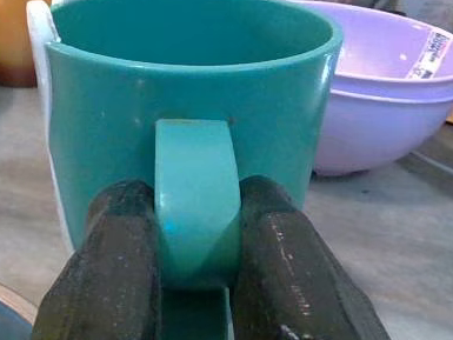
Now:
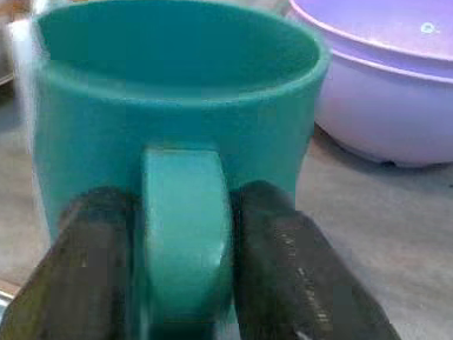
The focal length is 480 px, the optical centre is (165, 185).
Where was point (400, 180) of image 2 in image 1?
[319, 186]
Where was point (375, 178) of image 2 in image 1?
hidden
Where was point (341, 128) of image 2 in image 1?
hidden
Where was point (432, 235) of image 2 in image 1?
[345, 233]
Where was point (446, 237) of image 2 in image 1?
[357, 234]
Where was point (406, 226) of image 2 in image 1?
[323, 225]
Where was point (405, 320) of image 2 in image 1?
hidden
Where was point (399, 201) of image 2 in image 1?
[317, 204]
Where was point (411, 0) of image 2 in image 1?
hidden
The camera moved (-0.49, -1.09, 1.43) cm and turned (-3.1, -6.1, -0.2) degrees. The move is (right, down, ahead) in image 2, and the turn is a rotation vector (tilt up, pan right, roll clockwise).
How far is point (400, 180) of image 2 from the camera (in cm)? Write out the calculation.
Match in image 1: (319, 186)
Lens distortion: small
Corrected for the turn = (319, 186) rotated by (3.1, 6.1, 0.2) degrees = (378, 160)
Disparity in x = 378 - 400 = -22 px
Pixels from centre = 378 - 165 = 213 px
Depth = (focal length × move right - pixels from centre × move ahead) / disparity = (480 × (-0.49) - 213 × 1.43) / (-22) = (-235.2 - 304.59) / (-22) = -539.79 / (-22) = 24.5 cm
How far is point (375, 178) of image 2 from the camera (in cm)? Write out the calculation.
Match in image 1: hidden, so can't triangulate
Estimated depth ≈ 24.5 cm
